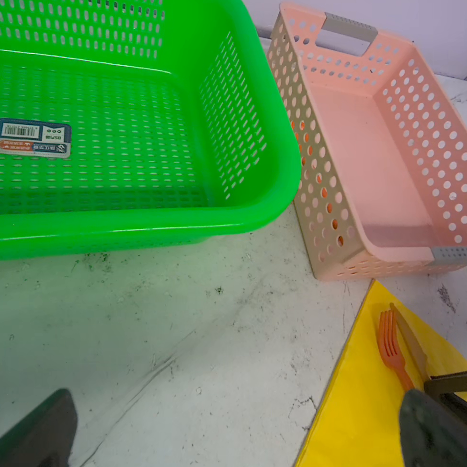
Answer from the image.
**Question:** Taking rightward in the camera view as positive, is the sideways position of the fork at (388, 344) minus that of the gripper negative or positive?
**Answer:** positive

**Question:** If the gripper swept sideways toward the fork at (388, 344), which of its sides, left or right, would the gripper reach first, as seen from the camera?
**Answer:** left

